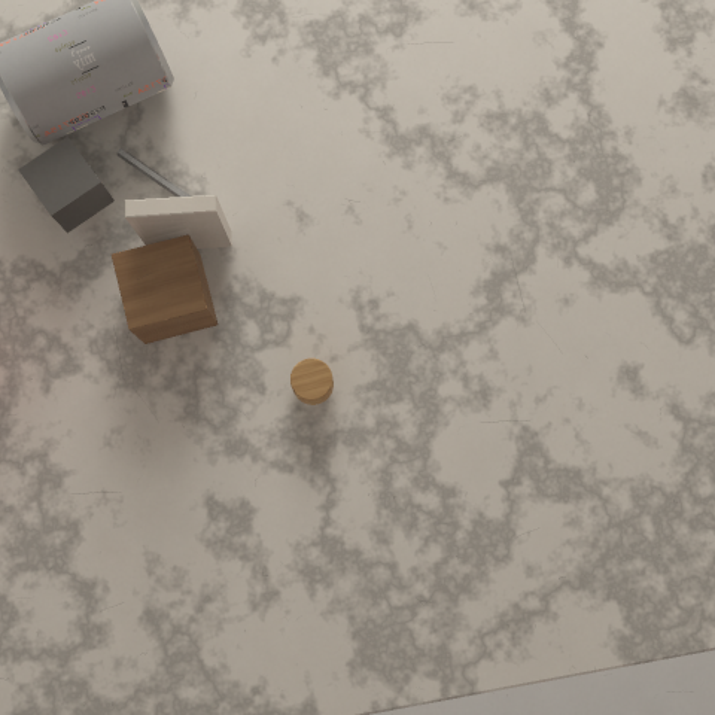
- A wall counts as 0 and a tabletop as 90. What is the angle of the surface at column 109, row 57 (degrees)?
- 60 degrees
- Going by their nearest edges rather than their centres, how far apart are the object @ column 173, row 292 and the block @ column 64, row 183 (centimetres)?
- 5cm
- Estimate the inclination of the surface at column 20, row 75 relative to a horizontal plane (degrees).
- 10 degrees
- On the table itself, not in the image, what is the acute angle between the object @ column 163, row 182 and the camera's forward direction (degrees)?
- 54 degrees
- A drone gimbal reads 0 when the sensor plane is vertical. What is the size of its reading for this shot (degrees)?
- 80 degrees
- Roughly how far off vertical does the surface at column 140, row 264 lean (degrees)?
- 90 degrees
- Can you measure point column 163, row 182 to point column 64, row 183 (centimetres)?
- 7cm
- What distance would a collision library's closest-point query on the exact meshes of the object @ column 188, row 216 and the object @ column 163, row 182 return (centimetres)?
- 2cm
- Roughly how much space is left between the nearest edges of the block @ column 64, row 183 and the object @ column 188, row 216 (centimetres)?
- 4cm
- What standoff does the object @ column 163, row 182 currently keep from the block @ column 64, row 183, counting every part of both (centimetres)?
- 2cm
